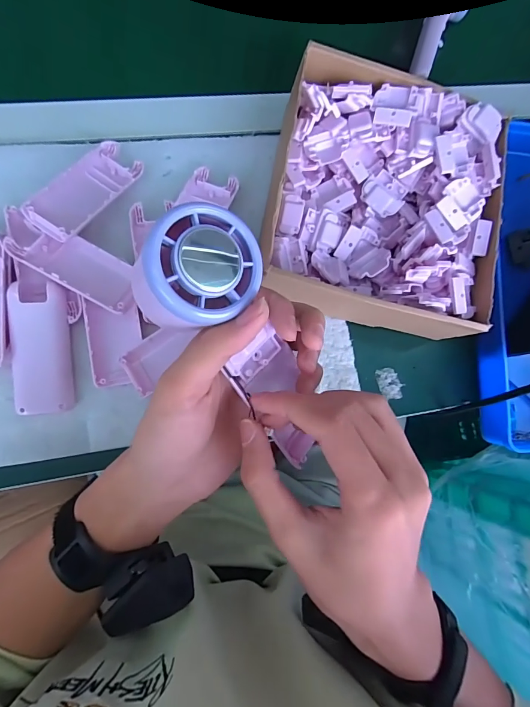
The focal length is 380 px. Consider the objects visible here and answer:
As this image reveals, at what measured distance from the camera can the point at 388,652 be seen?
20.6 centimetres

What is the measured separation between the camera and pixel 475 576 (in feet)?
1.47

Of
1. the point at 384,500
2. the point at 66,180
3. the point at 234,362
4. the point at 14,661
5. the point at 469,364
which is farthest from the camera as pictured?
the point at 469,364

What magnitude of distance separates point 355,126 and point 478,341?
233 millimetres

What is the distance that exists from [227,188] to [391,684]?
1.274 ft

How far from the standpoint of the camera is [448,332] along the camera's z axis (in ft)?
1.15

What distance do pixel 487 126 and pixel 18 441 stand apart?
0.48 metres

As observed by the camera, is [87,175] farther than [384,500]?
Yes

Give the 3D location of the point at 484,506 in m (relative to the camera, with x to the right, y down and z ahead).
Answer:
(0.249, 0.174, 0.436)

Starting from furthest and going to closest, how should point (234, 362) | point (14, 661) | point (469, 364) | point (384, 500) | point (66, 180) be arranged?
point (469, 364) → point (66, 180) → point (14, 661) → point (234, 362) → point (384, 500)

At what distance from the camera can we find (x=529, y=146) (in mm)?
394

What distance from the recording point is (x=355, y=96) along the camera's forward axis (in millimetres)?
322

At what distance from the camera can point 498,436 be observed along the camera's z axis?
1.142 feet

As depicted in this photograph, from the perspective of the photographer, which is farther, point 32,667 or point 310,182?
point 310,182

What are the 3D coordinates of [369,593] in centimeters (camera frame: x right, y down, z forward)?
(5.0, 11.4, 18.2)

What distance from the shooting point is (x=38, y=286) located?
1.038ft

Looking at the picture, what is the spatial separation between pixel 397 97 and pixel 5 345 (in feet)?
1.25

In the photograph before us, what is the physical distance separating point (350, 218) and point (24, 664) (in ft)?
1.36

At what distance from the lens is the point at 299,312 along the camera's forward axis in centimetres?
21.5

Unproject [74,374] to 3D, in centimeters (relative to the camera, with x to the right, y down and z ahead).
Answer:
(-15.9, 1.7, 31.9)

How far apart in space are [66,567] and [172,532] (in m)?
0.21

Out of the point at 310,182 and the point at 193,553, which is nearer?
the point at 310,182

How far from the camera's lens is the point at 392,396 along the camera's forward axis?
0.37m
